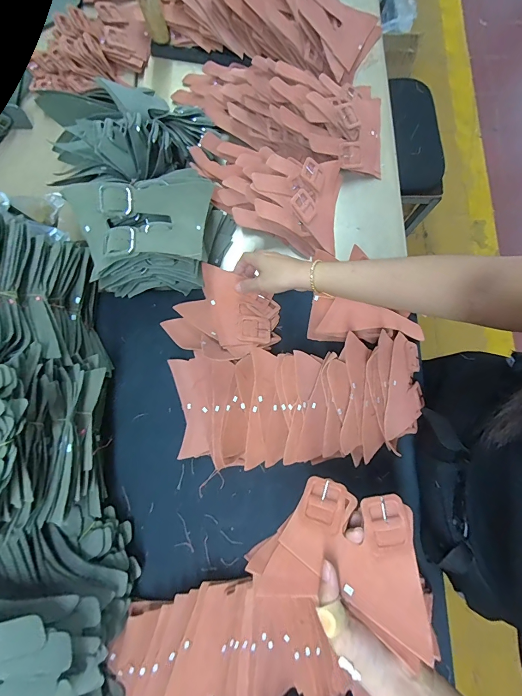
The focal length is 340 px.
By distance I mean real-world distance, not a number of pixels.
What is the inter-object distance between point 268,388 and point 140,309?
26.3cm

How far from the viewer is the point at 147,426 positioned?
0.574m

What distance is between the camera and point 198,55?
0.646 metres

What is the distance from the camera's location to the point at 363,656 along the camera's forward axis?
0.320 m

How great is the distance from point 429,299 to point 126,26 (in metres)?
0.795

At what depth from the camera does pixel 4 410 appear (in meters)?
0.348

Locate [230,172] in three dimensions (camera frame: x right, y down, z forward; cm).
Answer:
(-5.3, -31.4, 58.2)

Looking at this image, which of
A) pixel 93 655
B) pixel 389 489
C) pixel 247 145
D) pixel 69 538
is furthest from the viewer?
pixel 247 145

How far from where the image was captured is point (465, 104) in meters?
1.374

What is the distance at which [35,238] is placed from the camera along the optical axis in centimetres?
45.0

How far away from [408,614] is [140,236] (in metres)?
0.520

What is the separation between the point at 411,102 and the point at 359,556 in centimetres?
105.1

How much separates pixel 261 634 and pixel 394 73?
1438 millimetres

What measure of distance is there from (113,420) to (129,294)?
0.205 m

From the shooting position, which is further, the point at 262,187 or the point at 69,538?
the point at 262,187

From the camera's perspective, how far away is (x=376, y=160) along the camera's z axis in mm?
619

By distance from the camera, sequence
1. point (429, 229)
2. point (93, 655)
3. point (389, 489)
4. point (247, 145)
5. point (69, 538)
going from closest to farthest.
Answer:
point (93, 655)
point (69, 538)
point (389, 489)
point (247, 145)
point (429, 229)

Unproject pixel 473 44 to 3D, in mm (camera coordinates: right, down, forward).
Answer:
(968, -1388, 1364)

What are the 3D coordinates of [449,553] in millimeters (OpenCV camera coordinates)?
(225, 241, 416)

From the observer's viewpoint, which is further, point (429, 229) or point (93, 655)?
point (429, 229)

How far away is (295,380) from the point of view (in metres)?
0.502

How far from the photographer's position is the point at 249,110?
590 mm
